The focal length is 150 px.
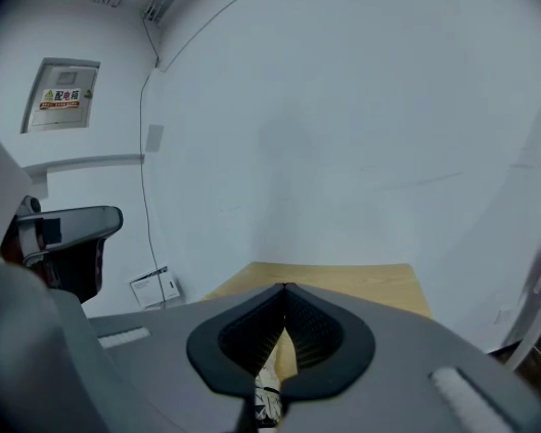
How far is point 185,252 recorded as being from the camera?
1.007 metres

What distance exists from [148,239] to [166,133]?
0.737 m

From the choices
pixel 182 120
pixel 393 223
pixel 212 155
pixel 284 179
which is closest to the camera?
pixel 393 223

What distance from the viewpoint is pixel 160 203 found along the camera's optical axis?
1.020 meters

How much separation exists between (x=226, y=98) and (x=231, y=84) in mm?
65

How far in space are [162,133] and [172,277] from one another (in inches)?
40.23

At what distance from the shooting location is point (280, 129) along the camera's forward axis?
46.2 centimetres

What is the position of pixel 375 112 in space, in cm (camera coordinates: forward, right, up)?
(30.6, 27.9, 28.0)

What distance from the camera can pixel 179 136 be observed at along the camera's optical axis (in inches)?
30.57

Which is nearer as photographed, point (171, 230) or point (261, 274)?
point (261, 274)

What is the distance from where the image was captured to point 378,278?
339mm

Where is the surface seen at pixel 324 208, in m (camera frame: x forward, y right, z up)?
(0.452, 0.166, 0.025)

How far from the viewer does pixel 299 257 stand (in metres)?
0.538

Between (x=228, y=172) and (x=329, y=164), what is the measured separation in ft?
1.353

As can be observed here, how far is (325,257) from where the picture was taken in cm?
48.3

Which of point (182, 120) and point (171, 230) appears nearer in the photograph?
point (182, 120)

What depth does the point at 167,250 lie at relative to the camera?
3.552 ft

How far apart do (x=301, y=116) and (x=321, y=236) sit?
1.279 feet

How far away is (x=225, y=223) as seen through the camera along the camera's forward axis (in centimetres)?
71.2

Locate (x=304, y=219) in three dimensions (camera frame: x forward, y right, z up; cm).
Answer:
(49.6, 11.1, -1.1)

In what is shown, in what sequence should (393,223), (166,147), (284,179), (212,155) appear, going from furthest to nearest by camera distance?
(166,147) > (212,155) > (284,179) > (393,223)

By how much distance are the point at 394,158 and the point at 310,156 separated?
0.239 metres

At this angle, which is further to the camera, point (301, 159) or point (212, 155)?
point (212, 155)
